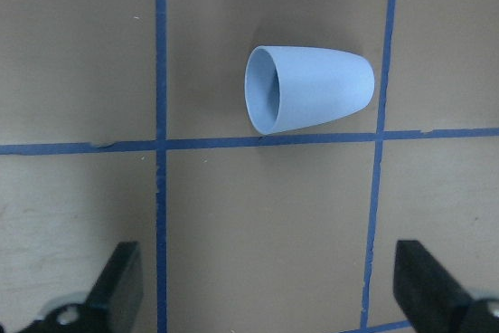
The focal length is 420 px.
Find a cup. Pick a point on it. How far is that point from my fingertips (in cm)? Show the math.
Where the fingertips would meet: at (267, 249), depth ≈ 15.9 cm
Cup: at (298, 87), depth ≈ 35.5 cm
Ahead = object depth - fingertip depth = 35.5 - 15.9 = 19.6 cm
Right of the fingertips ≈ 4.0 cm
Down from the fingertips ≈ -8.8 cm
Distance = √(ahead² + right² + down²) = √(19.6² + 4.0² + (-8.8)²) = 21.9 cm
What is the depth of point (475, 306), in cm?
10.4
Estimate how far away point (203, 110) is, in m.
0.41
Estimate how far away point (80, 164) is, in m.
0.39
